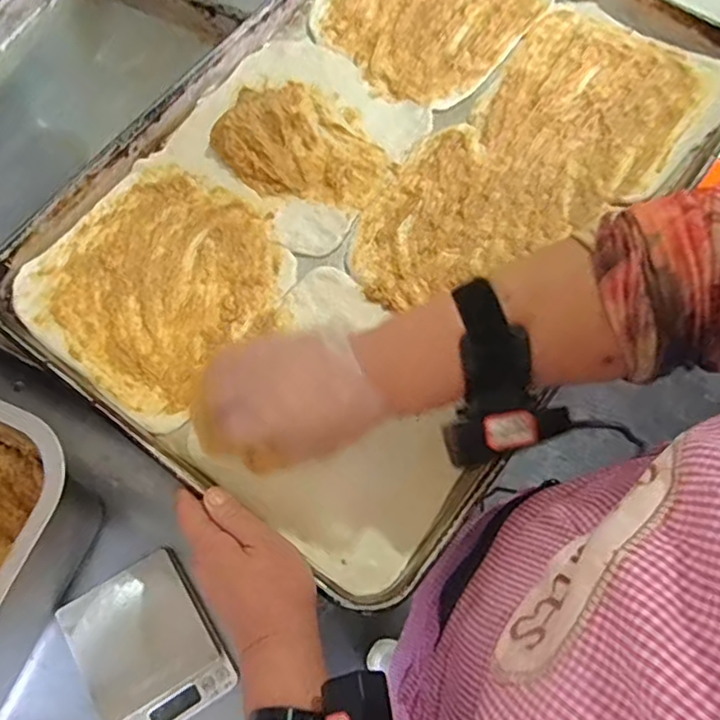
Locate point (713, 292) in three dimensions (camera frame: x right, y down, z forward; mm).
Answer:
(166, -31, 312)

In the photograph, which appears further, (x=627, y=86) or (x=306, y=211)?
(x=627, y=86)

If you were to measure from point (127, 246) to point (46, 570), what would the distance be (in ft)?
0.883

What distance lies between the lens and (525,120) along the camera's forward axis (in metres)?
0.572

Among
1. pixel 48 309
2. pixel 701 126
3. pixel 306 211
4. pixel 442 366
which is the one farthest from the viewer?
pixel 701 126

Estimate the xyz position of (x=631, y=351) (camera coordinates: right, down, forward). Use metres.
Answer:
(0.139, -0.003, 0.333)

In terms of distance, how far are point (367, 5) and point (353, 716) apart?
0.610m

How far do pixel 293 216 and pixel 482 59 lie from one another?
0.243 meters

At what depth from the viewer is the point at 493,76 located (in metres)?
0.592

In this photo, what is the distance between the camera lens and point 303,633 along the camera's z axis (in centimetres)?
34.5

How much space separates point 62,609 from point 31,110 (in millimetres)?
485

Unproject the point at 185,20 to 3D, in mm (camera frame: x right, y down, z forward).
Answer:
(-182, -346, 638)

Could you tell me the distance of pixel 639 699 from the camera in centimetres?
21.1

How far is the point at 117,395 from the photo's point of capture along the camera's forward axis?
1.460ft

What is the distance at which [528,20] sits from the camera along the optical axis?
0.614m

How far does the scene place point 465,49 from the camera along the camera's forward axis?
1.967 ft

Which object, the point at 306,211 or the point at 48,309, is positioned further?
the point at 306,211

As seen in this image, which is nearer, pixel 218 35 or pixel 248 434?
pixel 248 434

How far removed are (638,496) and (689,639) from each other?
2.96 inches

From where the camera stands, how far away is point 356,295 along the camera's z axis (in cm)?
48.9

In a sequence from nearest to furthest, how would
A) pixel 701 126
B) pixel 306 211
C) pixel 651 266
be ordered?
pixel 651 266 → pixel 306 211 → pixel 701 126

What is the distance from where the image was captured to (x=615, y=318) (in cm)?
32.6

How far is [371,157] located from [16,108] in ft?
1.221
